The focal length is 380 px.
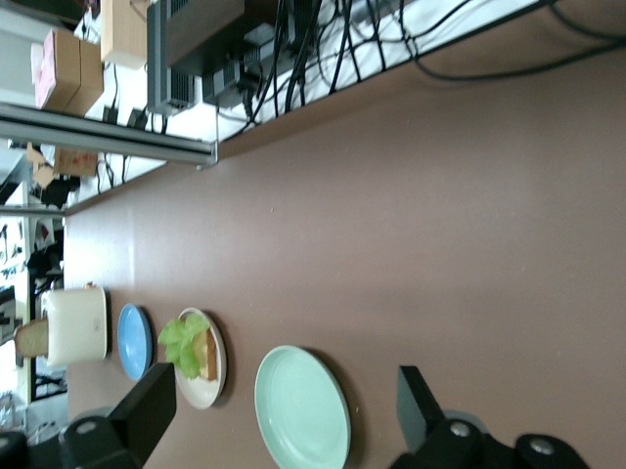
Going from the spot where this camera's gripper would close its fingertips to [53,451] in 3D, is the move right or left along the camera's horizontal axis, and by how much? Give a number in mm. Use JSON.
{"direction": "left", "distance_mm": 60}

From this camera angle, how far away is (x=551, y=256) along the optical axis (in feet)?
1.142

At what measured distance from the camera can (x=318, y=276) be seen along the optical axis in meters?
0.557

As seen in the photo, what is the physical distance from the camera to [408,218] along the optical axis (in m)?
0.453

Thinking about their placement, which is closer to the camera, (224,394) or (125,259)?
(224,394)

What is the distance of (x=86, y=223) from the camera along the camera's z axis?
4.578 ft

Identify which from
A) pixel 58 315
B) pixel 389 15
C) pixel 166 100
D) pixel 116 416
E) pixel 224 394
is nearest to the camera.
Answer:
pixel 116 416

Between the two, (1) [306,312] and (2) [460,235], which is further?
(1) [306,312]

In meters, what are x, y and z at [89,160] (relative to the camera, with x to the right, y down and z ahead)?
(-0.782, -0.262, 1.298)

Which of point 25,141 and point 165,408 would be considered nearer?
point 165,408

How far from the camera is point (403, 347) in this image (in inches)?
17.98

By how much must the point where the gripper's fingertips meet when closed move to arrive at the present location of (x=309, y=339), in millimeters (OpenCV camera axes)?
(2, 96, 406)

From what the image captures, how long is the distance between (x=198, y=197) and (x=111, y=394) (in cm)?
80.4

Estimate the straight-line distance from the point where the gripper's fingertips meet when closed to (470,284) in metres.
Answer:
0.294

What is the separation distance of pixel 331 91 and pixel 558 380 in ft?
1.450

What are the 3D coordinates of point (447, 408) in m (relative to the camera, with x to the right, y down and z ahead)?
(0.146, 0.192, 0.417)

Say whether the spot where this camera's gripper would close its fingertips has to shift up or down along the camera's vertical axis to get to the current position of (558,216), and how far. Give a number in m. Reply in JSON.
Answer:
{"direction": "up", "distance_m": 0.078}

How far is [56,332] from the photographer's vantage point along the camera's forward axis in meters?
1.082

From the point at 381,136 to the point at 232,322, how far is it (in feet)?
1.464

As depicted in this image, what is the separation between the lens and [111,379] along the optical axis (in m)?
1.200

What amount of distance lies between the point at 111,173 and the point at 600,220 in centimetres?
126.5

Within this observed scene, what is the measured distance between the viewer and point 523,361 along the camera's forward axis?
364 millimetres

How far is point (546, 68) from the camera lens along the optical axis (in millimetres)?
351

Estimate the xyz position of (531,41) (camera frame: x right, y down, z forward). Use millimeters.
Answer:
(207, -188, 360)

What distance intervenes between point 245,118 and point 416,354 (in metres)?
0.489

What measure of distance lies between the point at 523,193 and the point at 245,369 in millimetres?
543

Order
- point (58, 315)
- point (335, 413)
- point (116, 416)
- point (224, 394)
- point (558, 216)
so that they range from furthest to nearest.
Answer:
1. point (58, 315)
2. point (224, 394)
3. point (335, 413)
4. point (558, 216)
5. point (116, 416)
